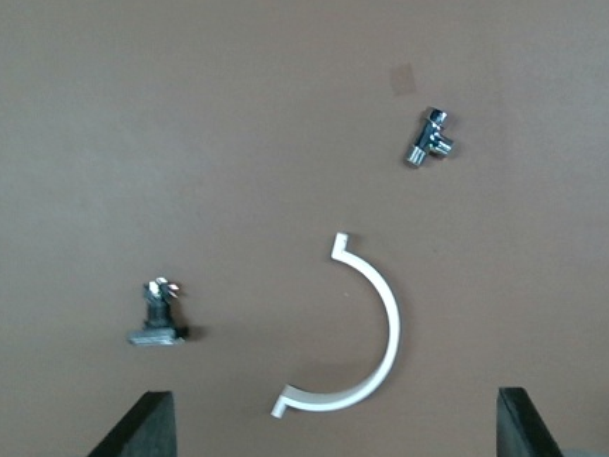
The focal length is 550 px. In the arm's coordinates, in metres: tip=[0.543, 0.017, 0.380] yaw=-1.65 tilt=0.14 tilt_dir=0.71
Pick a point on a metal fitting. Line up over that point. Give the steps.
Metal fitting: at (433, 143)
Spot straight below the gripper: (402, 259)
Gap right in the picture ≈ 0.034 m
Gap up in the picture ≈ 0.114 m
Picture right, in the arm's axes = (cos(yaw), sin(yaw)) = (cos(-1.65), sin(-1.65)) = (-0.079, -0.997)
Picture up, in the arm's axes = (-sin(yaw), cos(yaw)) = (0.997, -0.079)
Move = gap right × picture right + gap up × picture up = 0.034 × (-0.079, -0.997) + 0.114 × (0.997, -0.079) = (0.111, -0.043) m
New position = tip + move = (0.543, 0.017) + (0.111, -0.043) = (0.654, -0.026) m
Length of the move = √(0.111² + (-0.043)²) = 0.119 m
Lined up to begin with (within 0.02 m)? 0.119 ≥ 0.02, so no
